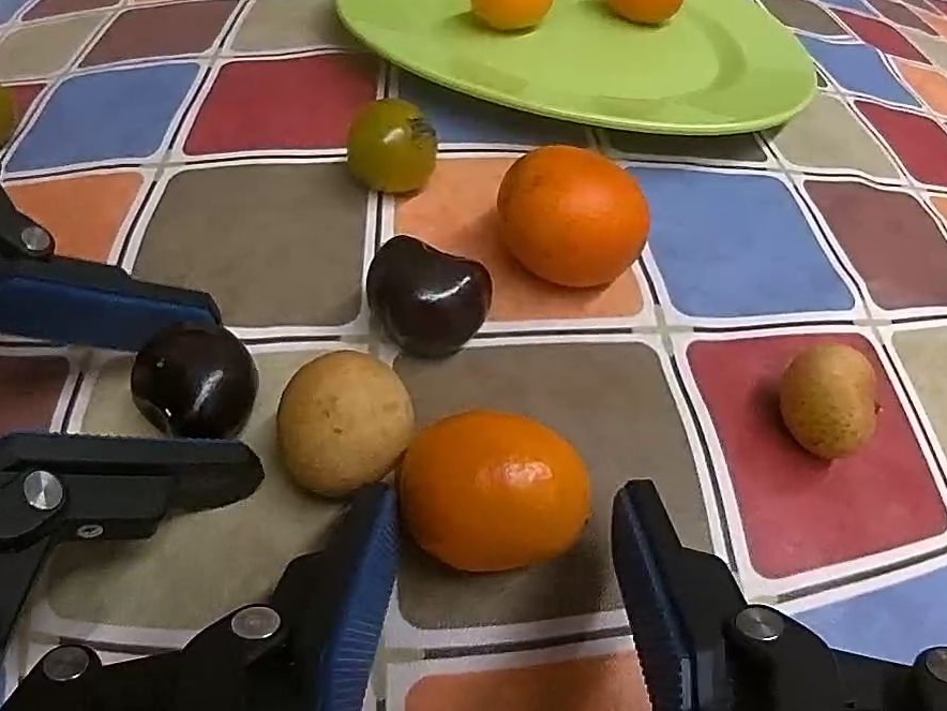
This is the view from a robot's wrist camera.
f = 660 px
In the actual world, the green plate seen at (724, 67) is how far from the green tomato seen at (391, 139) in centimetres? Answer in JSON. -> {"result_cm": 17.4}
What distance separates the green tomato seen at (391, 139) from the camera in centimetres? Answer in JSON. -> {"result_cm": 18.2}
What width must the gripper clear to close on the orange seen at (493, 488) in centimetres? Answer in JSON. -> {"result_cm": 3.5}
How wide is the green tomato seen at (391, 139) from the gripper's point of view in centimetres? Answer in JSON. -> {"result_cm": 2.6}
